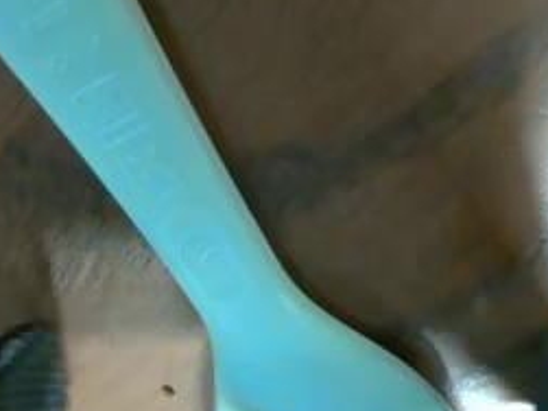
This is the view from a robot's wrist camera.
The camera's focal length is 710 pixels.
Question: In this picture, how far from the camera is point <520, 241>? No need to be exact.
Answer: ~89 mm

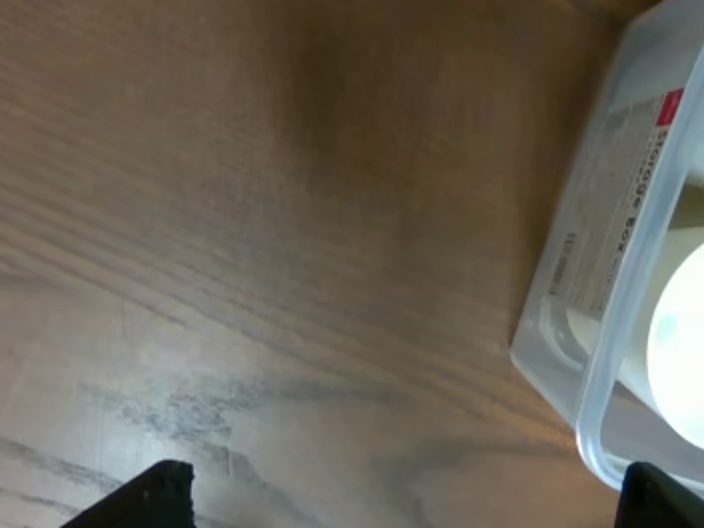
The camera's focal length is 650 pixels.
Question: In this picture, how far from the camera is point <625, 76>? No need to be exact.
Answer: ~265 mm

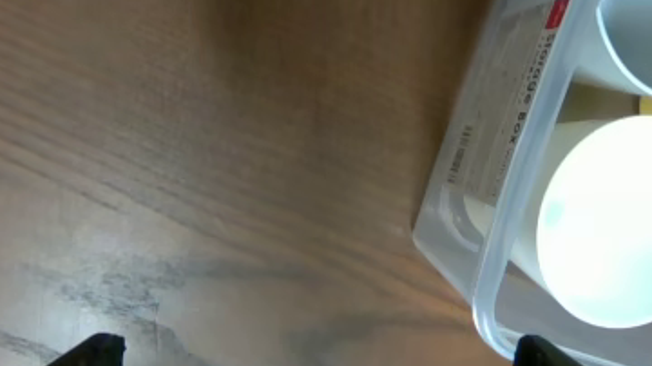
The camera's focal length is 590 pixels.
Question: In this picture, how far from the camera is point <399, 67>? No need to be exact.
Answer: ~277 mm

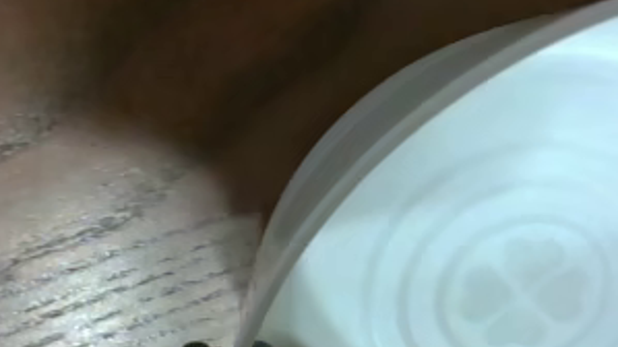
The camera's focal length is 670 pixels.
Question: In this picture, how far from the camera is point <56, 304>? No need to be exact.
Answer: ~119 mm

